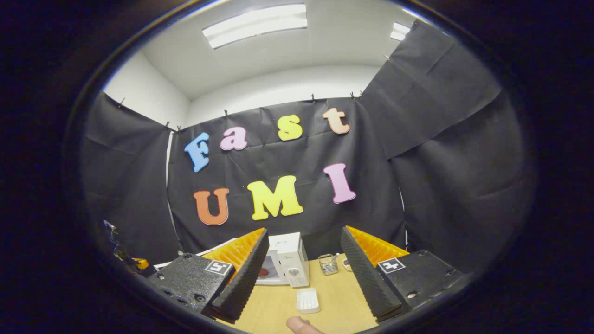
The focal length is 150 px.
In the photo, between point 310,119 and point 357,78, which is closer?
point 310,119

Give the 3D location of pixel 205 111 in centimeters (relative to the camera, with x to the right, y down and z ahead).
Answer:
(-140.4, -100.5, 175.0)

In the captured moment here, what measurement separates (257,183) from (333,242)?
71.2 cm

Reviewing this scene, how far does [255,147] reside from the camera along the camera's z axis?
3.640ft

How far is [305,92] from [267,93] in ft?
1.741

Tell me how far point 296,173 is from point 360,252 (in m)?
0.960

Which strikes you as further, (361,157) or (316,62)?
(316,62)

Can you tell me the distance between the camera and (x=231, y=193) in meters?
0.974

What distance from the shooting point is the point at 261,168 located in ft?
3.483

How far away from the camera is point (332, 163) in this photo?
1.061 m

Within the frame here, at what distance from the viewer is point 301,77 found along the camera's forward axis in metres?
1.871

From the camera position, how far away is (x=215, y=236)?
834 millimetres

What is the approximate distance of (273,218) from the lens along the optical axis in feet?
3.093

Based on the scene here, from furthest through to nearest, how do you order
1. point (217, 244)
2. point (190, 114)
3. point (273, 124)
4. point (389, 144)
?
point (190, 114), point (273, 124), point (389, 144), point (217, 244)

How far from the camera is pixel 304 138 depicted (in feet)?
3.708

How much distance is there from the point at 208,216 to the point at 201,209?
0.079 metres

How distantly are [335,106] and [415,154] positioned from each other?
0.846m

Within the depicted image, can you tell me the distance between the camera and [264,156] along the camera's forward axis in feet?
3.568

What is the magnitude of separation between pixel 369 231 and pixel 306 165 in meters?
0.715

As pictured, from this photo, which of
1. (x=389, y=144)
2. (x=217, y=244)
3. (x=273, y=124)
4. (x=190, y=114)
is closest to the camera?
(x=217, y=244)

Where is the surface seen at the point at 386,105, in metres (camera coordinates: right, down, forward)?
(0.683, -0.568, 0.916)

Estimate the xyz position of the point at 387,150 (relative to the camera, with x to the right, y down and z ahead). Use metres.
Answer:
(0.706, -0.180, 1.025)

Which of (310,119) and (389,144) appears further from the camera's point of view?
(310,119)
